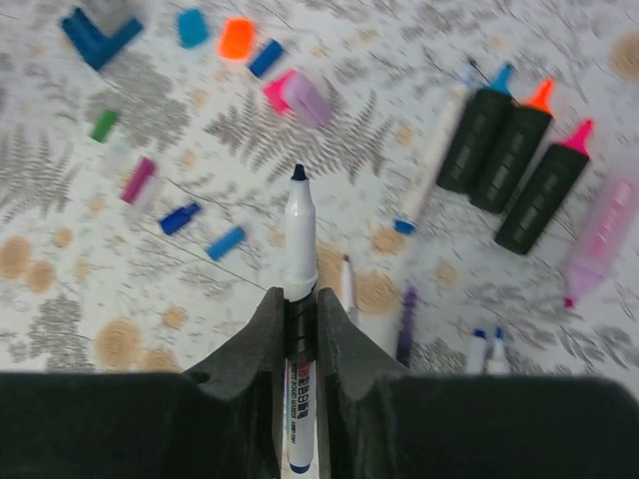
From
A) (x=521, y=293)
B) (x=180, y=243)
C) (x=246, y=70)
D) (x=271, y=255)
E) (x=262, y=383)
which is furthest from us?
(x=246, y=70)

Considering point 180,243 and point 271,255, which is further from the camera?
point 180,243

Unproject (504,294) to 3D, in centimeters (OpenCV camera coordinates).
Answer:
(11.8, 3.6, 28.0)

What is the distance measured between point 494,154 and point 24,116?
1.452 feet

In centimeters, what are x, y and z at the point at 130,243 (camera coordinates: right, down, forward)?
(-15.9, 0.4, 35.6)

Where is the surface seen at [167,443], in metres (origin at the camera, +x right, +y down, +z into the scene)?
(-0.012, 0.016, 0.033)

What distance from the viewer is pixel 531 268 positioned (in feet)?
0.919

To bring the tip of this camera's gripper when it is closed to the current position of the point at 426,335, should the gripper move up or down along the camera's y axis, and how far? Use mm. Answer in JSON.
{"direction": "down", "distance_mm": 43}

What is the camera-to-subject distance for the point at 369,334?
293 mm

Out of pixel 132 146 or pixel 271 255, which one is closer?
pixel 271 255

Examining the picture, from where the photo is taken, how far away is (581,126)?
0.284m

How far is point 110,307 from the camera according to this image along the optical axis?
0.346m

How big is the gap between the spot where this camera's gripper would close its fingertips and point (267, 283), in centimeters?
17.4

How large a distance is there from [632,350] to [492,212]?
0.113 m

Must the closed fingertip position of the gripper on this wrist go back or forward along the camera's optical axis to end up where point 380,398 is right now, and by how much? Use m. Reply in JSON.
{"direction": "back", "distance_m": 0.109}

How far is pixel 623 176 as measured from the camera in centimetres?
27.4

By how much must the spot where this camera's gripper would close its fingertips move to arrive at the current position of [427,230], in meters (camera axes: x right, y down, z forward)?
(0.081, -0.027, 0.153)

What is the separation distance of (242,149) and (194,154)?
44mm

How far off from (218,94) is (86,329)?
228mm

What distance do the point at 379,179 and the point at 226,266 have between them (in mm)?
134

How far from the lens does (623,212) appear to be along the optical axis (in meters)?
0.263

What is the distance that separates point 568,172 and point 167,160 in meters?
0.303

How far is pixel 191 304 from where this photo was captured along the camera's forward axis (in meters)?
0.330

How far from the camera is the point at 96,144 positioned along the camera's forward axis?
1.287ft

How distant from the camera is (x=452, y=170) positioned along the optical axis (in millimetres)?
296

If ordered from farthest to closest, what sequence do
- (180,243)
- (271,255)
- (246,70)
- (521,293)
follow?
(246,70) > (180,243) > (271,255) > (521,293)

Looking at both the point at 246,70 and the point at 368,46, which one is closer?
the point at 368,46
